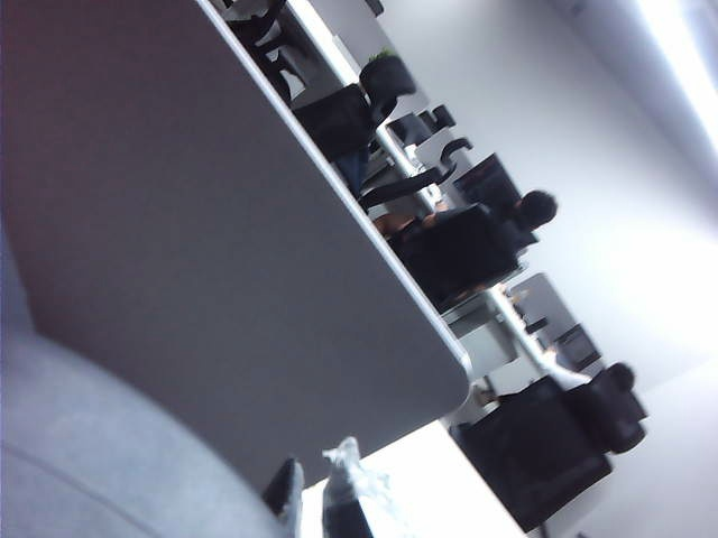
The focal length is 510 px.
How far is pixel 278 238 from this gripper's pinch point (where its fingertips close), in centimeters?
31.1

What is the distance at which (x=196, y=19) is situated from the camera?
1.198 feet

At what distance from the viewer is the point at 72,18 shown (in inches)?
14.42

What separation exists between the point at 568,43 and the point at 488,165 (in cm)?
135.9

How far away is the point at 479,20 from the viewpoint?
416.2 cm

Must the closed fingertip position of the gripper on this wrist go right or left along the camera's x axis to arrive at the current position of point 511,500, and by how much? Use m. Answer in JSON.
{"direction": "right", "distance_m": 0.608}

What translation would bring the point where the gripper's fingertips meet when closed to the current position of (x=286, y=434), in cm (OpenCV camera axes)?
(-6.0, 10.9, 35.0)

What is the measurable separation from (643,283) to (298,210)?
153.91 inches

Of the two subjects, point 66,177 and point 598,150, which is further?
point 598,150

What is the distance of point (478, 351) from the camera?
350.5cm

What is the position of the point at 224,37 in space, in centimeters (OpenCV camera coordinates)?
(-10.2, -16.6, 37.1)

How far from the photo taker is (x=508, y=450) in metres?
2.166

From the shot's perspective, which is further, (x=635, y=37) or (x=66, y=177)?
(x=635, y=37)

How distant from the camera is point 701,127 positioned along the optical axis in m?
3.565

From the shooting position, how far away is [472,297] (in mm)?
3441

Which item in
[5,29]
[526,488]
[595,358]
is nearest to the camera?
[5,29]

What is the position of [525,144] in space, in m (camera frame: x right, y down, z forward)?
(1.259, -0.971, 4.024)

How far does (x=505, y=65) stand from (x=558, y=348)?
226.3 centimetres

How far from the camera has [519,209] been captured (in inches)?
113.36

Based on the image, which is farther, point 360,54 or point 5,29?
point 360,54

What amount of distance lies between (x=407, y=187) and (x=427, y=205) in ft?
2.060

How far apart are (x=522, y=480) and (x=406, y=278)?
202.4 centimetres

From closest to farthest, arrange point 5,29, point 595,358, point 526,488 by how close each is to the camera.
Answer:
point 5,29 < point 526,488 < point 595,358

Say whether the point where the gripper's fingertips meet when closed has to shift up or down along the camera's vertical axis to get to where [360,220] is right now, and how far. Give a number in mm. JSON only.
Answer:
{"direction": "up", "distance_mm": 73}

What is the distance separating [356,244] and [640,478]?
408.0 cm

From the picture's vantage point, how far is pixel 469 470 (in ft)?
3.993

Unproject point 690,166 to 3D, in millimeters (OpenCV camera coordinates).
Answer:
(2323, -722, 3662)
